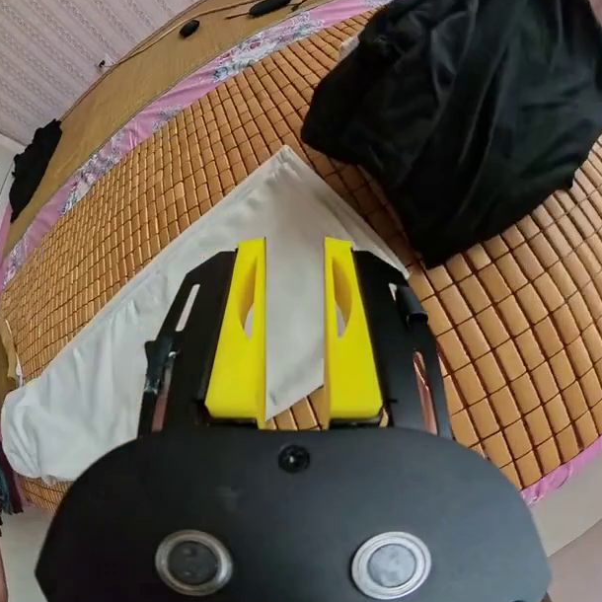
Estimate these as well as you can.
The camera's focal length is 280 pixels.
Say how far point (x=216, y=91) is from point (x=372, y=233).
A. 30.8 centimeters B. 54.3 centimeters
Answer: B
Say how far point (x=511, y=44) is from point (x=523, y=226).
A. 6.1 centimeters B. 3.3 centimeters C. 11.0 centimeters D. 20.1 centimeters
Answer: D
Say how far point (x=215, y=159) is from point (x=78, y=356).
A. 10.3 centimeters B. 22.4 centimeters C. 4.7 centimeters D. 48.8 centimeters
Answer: D
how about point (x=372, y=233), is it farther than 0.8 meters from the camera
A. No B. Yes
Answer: A
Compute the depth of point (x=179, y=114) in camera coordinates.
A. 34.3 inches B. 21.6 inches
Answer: B
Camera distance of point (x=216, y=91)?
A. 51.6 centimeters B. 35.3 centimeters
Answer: A
